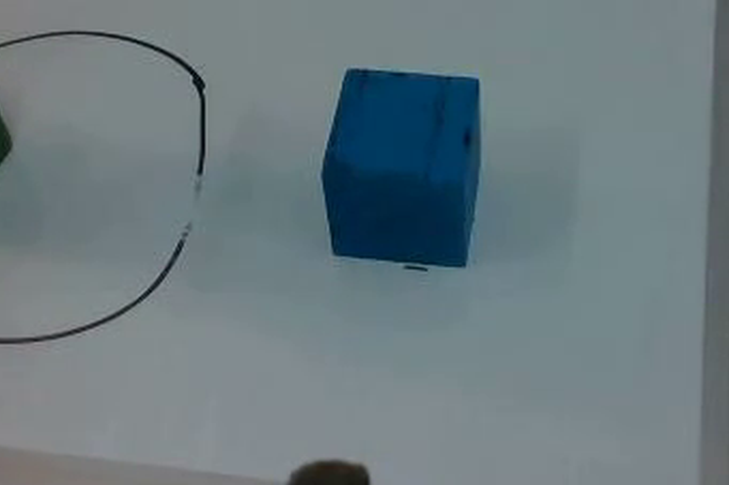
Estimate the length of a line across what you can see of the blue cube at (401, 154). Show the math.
Physical size ≈ 6.8 cm
Edge pixels: (394, 262), (408, 72)
Size in the image = √((408 − 394)² + (262 − 72)²) = 191 px
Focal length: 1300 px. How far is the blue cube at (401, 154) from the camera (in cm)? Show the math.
Depth = focal length × physical size ÷ size in the image = 1300 × 6.8 ÷ 191 = 46.3 cm
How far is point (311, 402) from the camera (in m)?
0.436
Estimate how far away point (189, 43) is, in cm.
55.4
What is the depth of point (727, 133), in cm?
51.0
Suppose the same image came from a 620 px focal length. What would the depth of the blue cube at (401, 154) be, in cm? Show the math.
Depth = focal length × physical size ÷ size in the image = 620 × 6.8 ÷ 191 = 22.1 cm
